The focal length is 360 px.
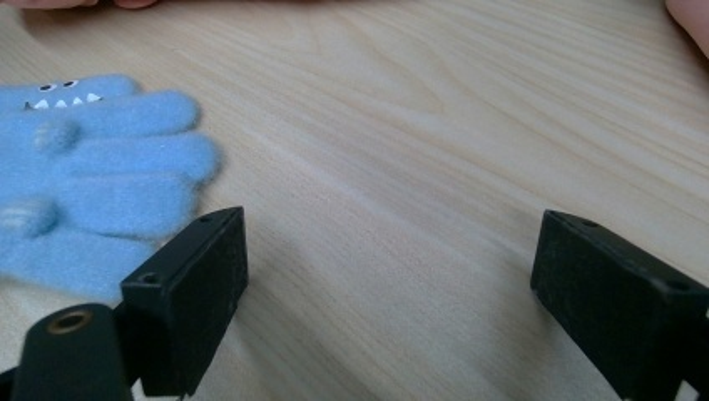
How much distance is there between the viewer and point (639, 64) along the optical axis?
0.146m

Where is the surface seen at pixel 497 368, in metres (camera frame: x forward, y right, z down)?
(0.093, 0.037, 0.043)

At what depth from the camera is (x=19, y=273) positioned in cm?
10.2

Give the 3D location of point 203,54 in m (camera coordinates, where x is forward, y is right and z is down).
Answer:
(0.150, -0.062, -0.061)

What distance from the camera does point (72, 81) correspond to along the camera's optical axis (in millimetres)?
135

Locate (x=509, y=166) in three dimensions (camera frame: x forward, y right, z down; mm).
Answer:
(123, 53, -12)

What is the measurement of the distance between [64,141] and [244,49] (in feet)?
0.243

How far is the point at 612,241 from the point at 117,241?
0.125 m

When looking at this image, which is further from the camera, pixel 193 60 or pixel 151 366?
pixel 193 60

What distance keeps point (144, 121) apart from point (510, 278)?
13.0 centimetres

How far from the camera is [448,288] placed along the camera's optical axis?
103mm

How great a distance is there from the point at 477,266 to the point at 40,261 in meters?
0.125

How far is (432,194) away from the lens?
118 millimetres

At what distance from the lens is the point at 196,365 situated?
0.068 m

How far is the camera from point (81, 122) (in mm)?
121

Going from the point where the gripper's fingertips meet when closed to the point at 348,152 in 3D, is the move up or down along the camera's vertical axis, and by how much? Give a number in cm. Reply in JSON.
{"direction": "up", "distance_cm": 2.5}

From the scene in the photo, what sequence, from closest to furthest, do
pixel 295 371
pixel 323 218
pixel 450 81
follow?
pixel 295 371 → pixel 323 218 → pixel 450 81

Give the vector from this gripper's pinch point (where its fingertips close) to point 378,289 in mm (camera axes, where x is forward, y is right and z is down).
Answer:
(-9, -2, 17)

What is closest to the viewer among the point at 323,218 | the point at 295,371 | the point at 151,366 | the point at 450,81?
the point at 151,366

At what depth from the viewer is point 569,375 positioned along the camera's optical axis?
92mm

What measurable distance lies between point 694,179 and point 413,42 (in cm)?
11.1

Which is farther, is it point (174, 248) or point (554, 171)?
point (554, 171)

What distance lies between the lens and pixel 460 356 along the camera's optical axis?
9.4cm

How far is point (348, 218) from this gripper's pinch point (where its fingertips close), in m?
0.011

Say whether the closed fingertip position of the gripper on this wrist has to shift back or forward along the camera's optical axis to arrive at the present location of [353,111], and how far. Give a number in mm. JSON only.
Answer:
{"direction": "forward", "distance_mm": 22}

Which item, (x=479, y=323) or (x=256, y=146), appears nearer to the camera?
(x=479, y=323)
